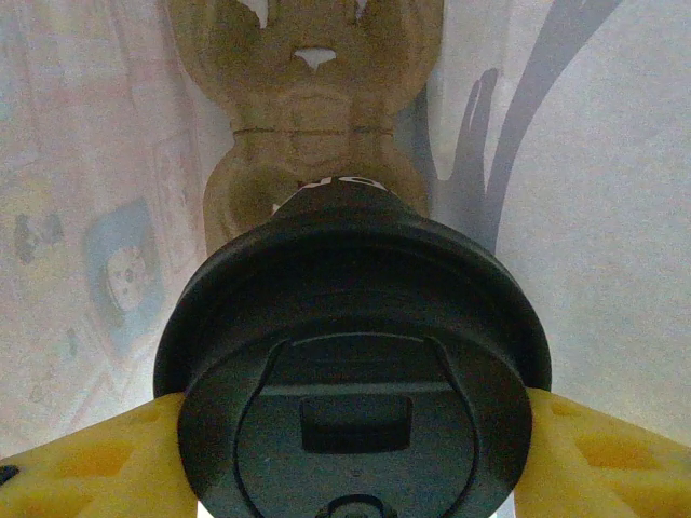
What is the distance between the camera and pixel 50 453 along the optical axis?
69mm

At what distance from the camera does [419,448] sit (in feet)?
0.251

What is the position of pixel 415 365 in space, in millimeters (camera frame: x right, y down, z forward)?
(11, 18, 71)

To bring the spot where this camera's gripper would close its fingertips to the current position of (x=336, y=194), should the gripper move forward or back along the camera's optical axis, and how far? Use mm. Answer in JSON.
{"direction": "forward", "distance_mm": 20}

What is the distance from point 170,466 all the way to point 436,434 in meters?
0.050

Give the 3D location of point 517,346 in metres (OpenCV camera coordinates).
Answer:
(0.037, 0.019, 0.091)

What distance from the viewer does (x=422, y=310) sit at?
72 millimetres

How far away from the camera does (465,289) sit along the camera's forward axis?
0.083m

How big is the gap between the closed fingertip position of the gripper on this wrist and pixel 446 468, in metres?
0.023

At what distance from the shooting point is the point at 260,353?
0.069 m

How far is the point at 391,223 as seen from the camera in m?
0.081

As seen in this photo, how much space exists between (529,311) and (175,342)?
0.074 m

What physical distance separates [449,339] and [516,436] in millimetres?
26

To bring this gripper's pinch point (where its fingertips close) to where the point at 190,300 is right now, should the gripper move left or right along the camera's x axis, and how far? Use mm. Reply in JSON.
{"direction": "left", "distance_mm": 32}

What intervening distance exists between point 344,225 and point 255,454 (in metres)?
0.045

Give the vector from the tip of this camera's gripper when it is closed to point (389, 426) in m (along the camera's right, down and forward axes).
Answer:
(0.007, -0.005, -0.017)

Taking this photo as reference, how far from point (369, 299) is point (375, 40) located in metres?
0.115

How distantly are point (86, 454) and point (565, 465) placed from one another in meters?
0.079

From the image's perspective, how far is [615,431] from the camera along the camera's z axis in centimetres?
7.2

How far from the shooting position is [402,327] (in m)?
0.068

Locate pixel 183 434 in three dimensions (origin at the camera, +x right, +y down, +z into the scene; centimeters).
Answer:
(-2.9, 3.1, 7.4)

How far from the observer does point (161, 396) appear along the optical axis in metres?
0.090
